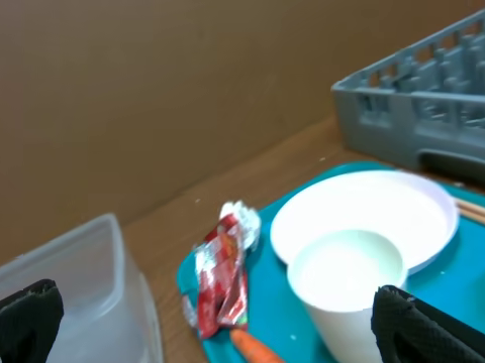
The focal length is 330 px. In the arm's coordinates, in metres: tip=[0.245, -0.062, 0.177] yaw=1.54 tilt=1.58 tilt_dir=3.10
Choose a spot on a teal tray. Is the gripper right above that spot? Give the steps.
Teal tray: pixel (463, 283)
Spot straight below the gripper: below the picture
Gap right in the picture ≈ 0.148 m
Gap up in the picture ≈ 0.136 m
Picture right, in the arm's axes = (cos(yaw), sin(yaw)) = (cos(1.54), sin(1.54)) = (0.031, 1.000)
Picture up, in the arm's axes = (-sin(yaw), cos(yaw)) = (-1.000, 0.031)
Move = gap right * picture right + gap up * picture up = 0.148 * (0.031, 1.000) + 0.136 * (-1.000, 0.031) = (-0.131, 0.152) m
Goal = tip + move = (0.245, -0.062) + (-0.131, 0.152) = (0.114, 0.090) m
Length of the move = sqrt((-0.131)^2 + 0.152^2) = 0.201 m
Lined up (within 0.02 m)? 0.201 >= 0.02, so no
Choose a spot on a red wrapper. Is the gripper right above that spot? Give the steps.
Red wrapper: pixel (220, 271)
Spot straight below the gripper: below the picture
Gap right in the picture ≈ -0.058 m
Gap up in the picture ≈ 0.213 m
Picture right, in the arm's axes = (cos(yaw), sin(yaw)) = (cos(1.54), sin(1.54)) = (0.031, 1.000)
Picture up, in the arm's axes = (-sin(yaw), cos(yaw)) = (-1.000, 0.031)
Move = gap right * picture right + gap up * picture up = -0.058 * (0.031, 1.000) + 0.213 * (-1.000, 0.031) = (-0.215, -0.051) m
Goal = tip + move = (0.245, -0.062) + (-0.215, -0.051) = (0.030, -0.113) m
Length of the move = sqrt((-0.215)^2 + (-0.051)^2) = 0.221 m
Lined up (within 0.02 m)? 0.221 >= 0.02, so no
